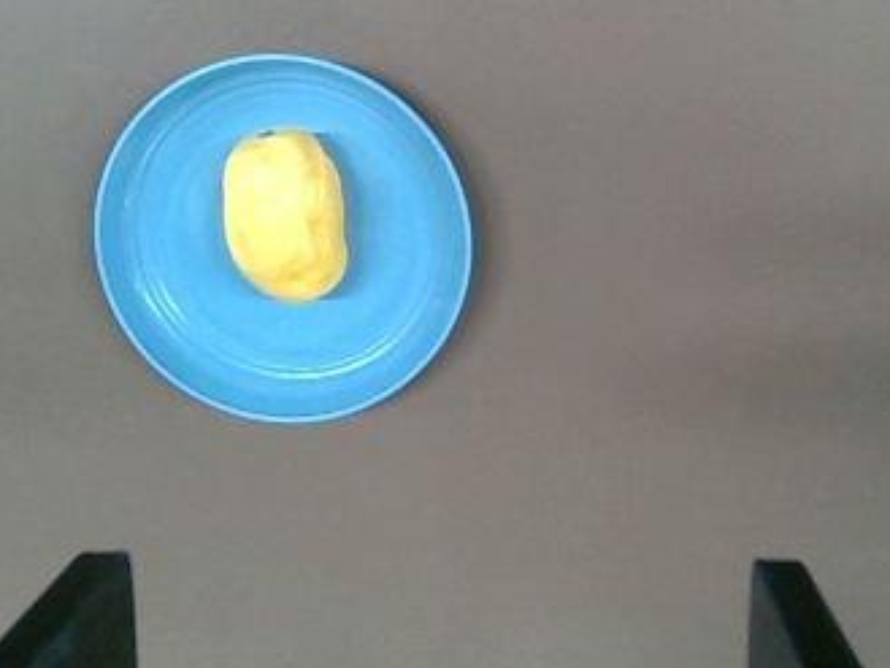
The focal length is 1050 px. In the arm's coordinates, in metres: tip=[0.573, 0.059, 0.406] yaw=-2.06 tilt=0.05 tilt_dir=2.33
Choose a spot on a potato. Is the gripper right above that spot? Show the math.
Potato: pixel (282, 193)
Spot straight below the gripper: (506, 185)
Offset right in the image ≈ -0.108 m
Offset up in the image ≈ 0.006 m
Image right, in the arm's axes = (cos(yaw), sin(yaw)) = (cos(-2.06), sin(-2.06)) = (-0.470, -0.883)
Image up, in the arm's axes = (-sin(yaw), cos(yaw)) = (0.883, -0.470)
Move = offset right · image right + offset up · image up = -0.108 · (-0.470, -0.883) + 0.006 · (0.883, -0.470) = (0.056, 0.093) m
Goal = tip + move = (0.573, 0.059) + (0.056, 0.093) = (0.629, 0.152) m
Distance to move = √(0.056² + 0.093²) = 0.109 m
Lined up (within 0.02 m)? 0.109 ≥ 0.02, so no
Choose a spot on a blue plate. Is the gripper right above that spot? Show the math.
Blue plate: pixel (263, 358)
Spot straight below the gripper: (506, 185)
Offset right in the image ≈ -0.135 m
Offset up in the image ≈ -0.093 m
Image right, in the arm's axes = (cos(yaw), sin(yaw)) = (cos(-2.06), sin(-2.06)) = (-0.470, -0.883)
Image up, in the arm's axes = (-sin(yaw), cos(yaw)) = (0.883, -0.470)
Move = offset right · image right + offset up · image up = -0.135 · (-0.470, -0.883) + (-0.093) · (0.883, -0.470) = (-0.019, 0.163) m
Goal = tip + move = (0.573, 0.059) + (-0.019, 0.163) = (0.554, 0.222) m
Distance to move = √((-0.019)² + 0.163²) = 0.164 m
Lined up (within 0.02 m)? 0.164 ≥ 0.02, so no
